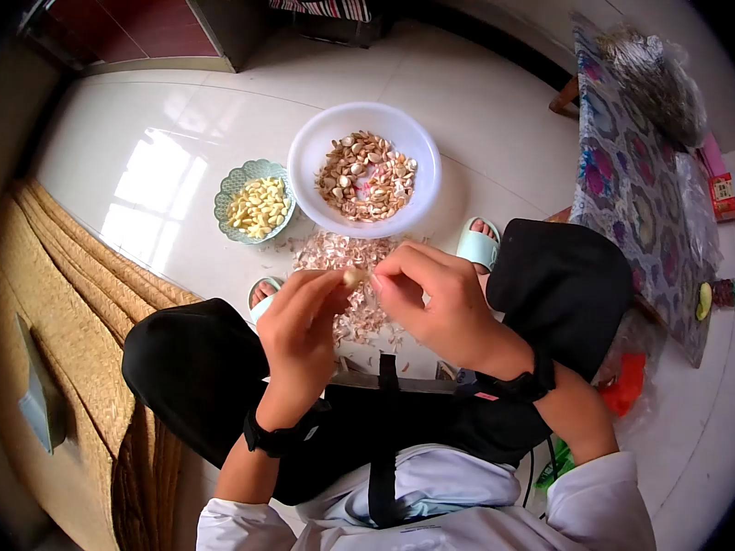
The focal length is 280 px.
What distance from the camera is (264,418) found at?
0.683ft

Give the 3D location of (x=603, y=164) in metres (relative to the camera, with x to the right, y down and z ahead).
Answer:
(0.377, -0.180, 0.305)

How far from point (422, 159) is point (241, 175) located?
44.5 centimetres

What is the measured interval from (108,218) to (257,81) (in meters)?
2.188

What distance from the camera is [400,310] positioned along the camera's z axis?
7.36 inches

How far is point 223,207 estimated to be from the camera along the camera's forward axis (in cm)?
61.7

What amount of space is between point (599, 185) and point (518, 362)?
12.98 inches

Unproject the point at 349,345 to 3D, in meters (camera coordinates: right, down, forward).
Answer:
(-0.043, 0.167, 0.656)

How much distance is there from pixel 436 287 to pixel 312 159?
58.8 cm

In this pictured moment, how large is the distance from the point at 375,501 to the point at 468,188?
0.693 metres

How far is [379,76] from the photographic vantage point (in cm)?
68.0

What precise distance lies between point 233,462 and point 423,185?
2.064ft

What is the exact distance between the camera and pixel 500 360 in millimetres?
185

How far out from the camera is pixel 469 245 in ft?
2.051

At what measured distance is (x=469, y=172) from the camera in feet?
2.218

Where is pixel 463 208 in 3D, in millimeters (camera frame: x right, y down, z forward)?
(243, -169, 674)

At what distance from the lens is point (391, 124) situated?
2.003 ft

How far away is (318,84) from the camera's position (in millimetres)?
659
